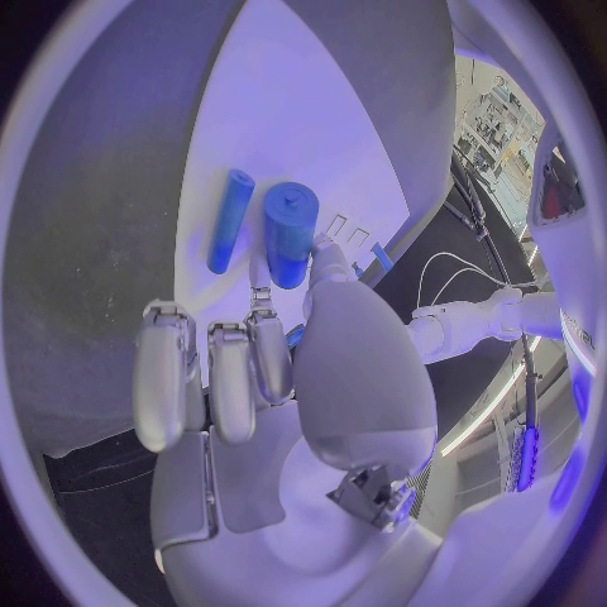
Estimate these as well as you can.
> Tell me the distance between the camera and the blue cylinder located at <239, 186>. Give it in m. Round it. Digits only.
0.07
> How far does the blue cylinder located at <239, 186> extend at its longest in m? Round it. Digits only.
0.05
